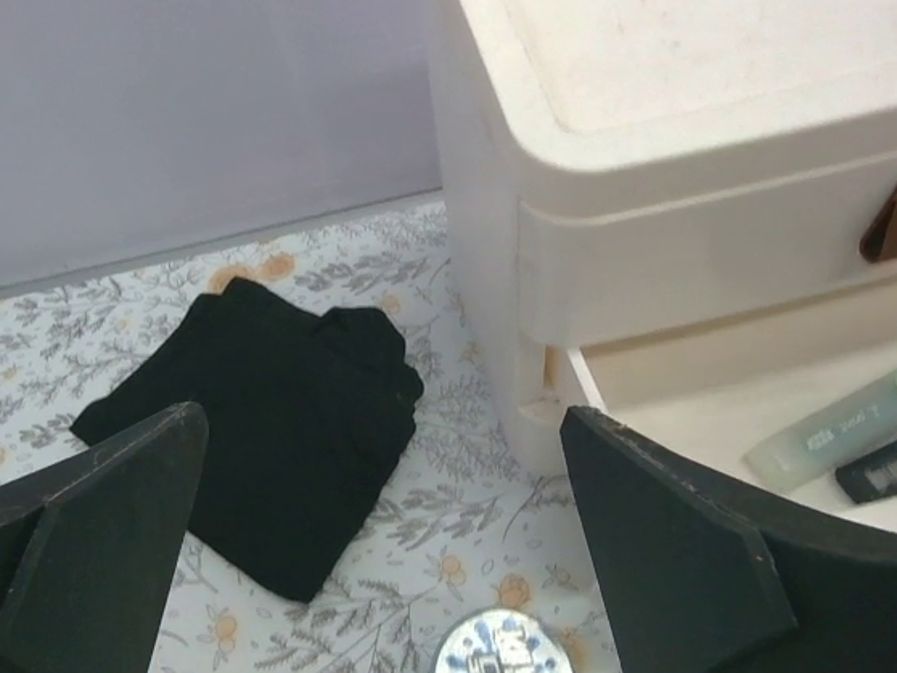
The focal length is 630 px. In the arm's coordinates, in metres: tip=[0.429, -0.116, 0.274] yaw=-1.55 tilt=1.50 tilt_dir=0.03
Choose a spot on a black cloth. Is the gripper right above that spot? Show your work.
Black cloth: at (307, 397)
Spot straight below the gripper: (446, 634)
Error right in the image ≈ -0.083 m
Error up in the image ≈ 0.142 m
Image right, in the arm's axes = (cos(yaw), sin(yaw)) = (cos(-1.55), sin(-1.55)) = (0.021, -1.000)
Image up, in the arm's axes = (-sin(yaw), cos(yaw)) = (1.000, 0.021)
Move = error right * image right + error up * image up = -0.083 * (0.021, -1.000) + 0.142 * (1.000, 0.021) = (0.140, 0.086) m
New position = tip + move = (0.429, -0.116) + (0.140, 0.086) = (0.569, -0.030) m
Distance to move = sqrt(0.140^2 + 0.086^2) = 0.164 m
Lined up (within 0.02 m)? 0.164 >= 0.02, so no
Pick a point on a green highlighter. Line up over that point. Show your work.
Green highlighter: at (872, 416)
Spot straight below the gripper: (446, 634)
Error right in the image ≈ 0.201 m
Error up in the image ≈ 0.065 m
Image right, in the arm's axes = (cos(yaw), sin(yaw)) = (cos(-1.55), sin(-1.55)) = (0.021, -1.000)
Image up, in the arm's axes = (-sin(yaw), cos(yaw)) = (1.000, 0.021)
Move = error right * image right + error up * image up = 0.201 * (0.021, -1.000) + 0.065 * (1.000, 0.021) = (0.069, -0.200) m
New position = tip + move = (0.429, -0.116) + (0.069, -0.200) = (0.498, -0.316) m
Distance to move = sqrt(0.069^2 + (-0.200)^2) = 0.212 m
Lined up already (within 0.02 m)? 0.212 >= 0.02, so no
